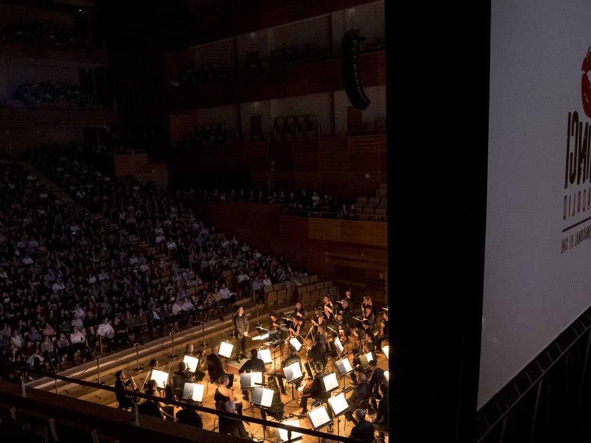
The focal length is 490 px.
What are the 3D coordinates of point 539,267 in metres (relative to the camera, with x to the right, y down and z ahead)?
(2.36, 0.45, 4.87)

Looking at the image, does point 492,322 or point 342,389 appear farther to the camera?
point 342,389

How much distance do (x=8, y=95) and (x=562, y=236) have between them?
25.4 m

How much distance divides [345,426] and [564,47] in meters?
5.88

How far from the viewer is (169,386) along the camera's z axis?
716 centimetres

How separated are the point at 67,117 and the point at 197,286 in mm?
14181

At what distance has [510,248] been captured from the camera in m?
4.19

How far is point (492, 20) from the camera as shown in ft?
12.0

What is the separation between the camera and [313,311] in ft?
46.8

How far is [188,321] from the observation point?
1191cm

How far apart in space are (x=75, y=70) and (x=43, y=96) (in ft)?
12.8

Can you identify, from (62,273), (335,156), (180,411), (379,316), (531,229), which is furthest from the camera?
(335,156)

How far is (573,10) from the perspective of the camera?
5.42m

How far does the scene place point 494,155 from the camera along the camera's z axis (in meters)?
3.77

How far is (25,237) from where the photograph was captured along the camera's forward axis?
1370 centimetres

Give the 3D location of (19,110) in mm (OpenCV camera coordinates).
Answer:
(-12132, -4888, 21089)

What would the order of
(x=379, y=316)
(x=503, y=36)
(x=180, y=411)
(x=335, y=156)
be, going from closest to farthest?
1. (x=503, y=36)
2. (x=180, y=411)
3. (x=379, y=316)
4. (x=335, y=156)

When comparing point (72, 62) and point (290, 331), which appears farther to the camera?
point (72, 62)

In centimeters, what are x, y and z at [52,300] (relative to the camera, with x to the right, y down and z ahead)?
(-536, 176, 1061)

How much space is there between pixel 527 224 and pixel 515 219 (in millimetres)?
352

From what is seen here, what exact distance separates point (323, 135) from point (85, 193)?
9.56 meters

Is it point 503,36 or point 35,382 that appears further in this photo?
point 35,382

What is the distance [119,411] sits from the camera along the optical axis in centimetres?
475
